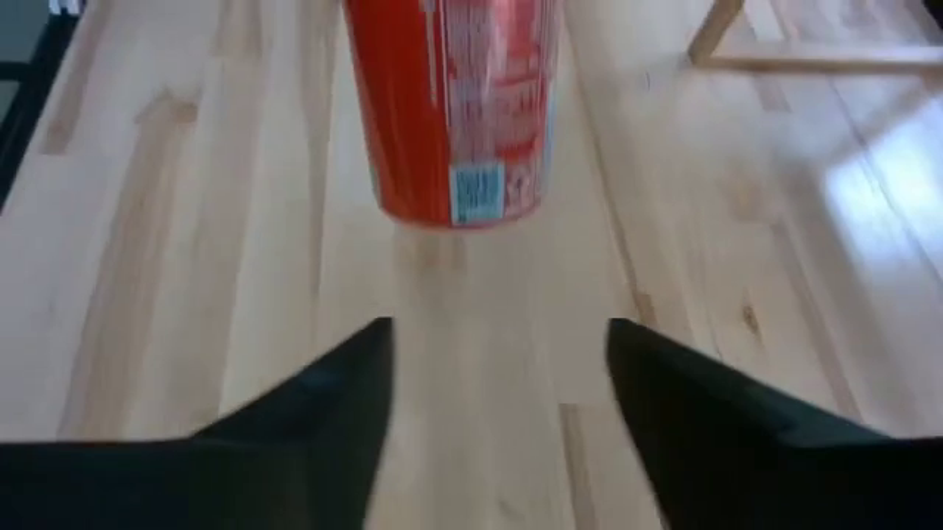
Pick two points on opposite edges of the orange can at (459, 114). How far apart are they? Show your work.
True span: about 6.1 cm
Opposite edges: (363, 114), (551, 114)
Span in pixels = 551 - 363 = 188 px
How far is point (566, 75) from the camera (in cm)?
36.3
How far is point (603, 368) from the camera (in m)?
0.268
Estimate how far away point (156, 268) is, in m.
0.272
